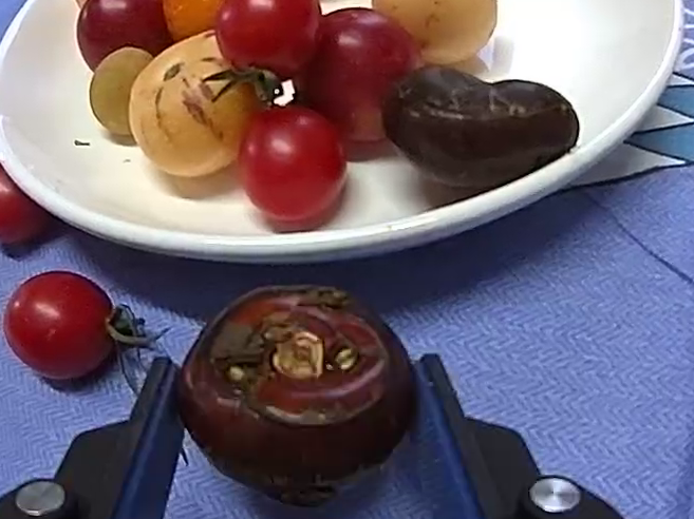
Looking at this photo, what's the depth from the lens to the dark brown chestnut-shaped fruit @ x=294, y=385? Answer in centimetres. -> 10 centimetres
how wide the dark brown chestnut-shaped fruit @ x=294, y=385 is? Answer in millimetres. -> 39 millimetres
